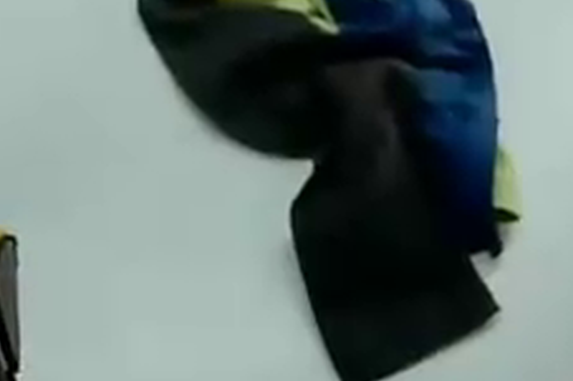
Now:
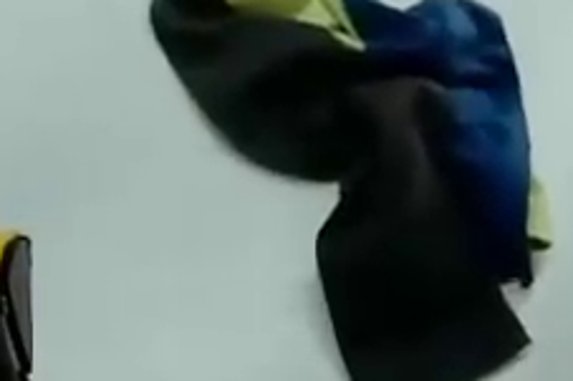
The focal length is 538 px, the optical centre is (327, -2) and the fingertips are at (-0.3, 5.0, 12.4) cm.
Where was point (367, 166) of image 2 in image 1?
[337, 141]
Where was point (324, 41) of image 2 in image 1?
[301, 26]
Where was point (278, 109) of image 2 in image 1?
[257, 91]
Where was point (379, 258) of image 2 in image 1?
[350, 232]
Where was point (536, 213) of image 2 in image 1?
[503, 185]
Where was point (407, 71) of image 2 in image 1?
[378, 53]
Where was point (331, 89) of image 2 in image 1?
[306, 70]
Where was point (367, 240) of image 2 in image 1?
[338, 214]
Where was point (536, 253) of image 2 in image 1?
[504, 225]
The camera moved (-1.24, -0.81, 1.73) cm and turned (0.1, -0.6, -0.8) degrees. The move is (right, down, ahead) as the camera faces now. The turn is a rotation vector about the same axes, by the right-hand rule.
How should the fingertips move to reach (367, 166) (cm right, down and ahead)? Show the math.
Match in image 1: (337, 141)
Lens distortion: too large to triangulate
Estimated depth ≈ 26.0 cm
Right of the camera ≈ 2.0 cm
Down from the camera ≈ 8.5 cm
From the fingertips = (right, down, depth) - fingertips = (2.0, 8.5, 26.0) - (-0.3, 5.0, 12.4) = (2.3, 3.5, 13.6) cm
Would closing now pinch that exact spot? no
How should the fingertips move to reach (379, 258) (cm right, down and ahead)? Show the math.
Match in image 1: (350, 232)
Lens distortion: too large to triangulate
Estimated depth ≈ 22.4 cm
Right of the camera ≈ 2.4 cm
Down from the camera ≈ 11.9 cm
From the fingertips = (right, down, depth) - fingertips = (2.4, 11.9, 22.4) - (-0.3, 5.0, 12.4) = (2.7, 6.9, 10.0) cm
Would closing now pinch that exact spot? no
